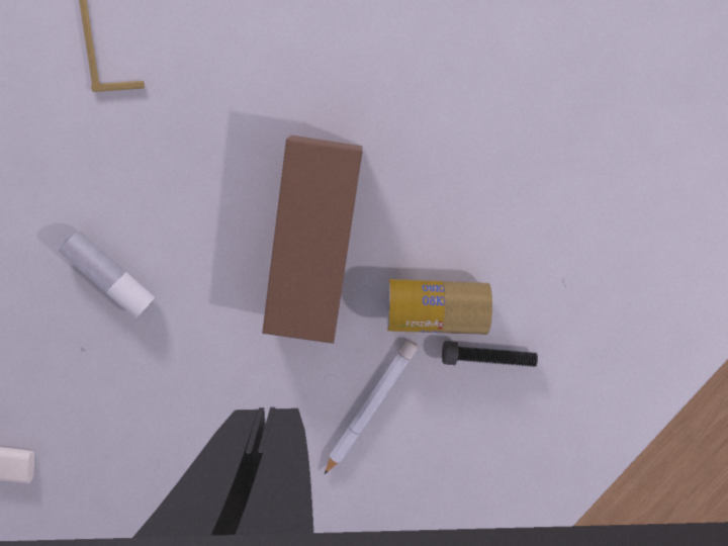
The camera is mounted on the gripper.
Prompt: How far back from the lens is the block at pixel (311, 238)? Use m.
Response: 0.342 meters

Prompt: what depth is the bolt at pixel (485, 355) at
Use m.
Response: 0.378 meters

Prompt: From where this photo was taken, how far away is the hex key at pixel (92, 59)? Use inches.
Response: 13.7 inches

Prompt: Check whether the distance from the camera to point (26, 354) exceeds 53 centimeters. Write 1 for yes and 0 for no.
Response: 0

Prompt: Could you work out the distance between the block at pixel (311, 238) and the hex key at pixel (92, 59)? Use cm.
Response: 13.4 centimeters

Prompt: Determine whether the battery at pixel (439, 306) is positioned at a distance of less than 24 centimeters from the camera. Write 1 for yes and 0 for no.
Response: 0

